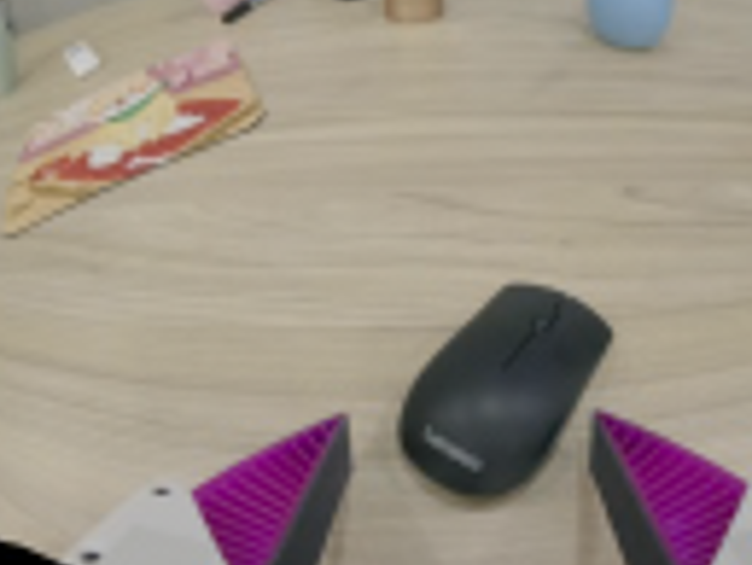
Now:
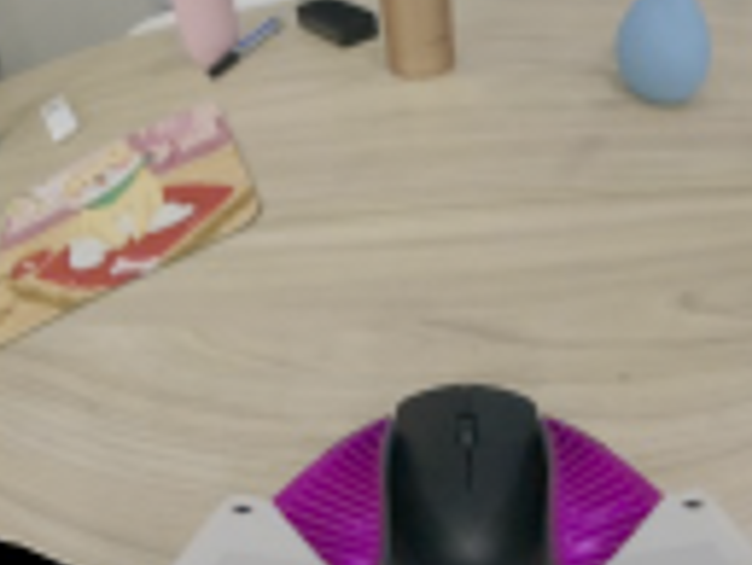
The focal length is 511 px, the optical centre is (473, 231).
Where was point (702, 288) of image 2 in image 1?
[646, 184]
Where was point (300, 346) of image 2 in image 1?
[288, 212]
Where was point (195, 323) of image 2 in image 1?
[199, 199]
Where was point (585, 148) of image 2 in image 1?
[552, 78]
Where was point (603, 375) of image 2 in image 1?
[547, 240]
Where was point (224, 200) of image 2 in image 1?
[232, 110]
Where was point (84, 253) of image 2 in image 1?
[102, 155]
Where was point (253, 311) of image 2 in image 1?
[250, 188]
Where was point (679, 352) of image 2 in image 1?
[619, 229]
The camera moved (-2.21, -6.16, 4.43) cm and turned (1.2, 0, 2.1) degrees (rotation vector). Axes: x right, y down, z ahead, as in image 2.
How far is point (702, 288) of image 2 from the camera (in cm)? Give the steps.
Same point in image 1: (646, 184)
Lens distortion: too large to triangulate
Depth by eye ≈ 27.7 cm
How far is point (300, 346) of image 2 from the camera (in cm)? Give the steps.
Same point in image 1: (288, 212)
Lens distortion: too large to triangulate
Depth by eye ≈ 25.2 cm
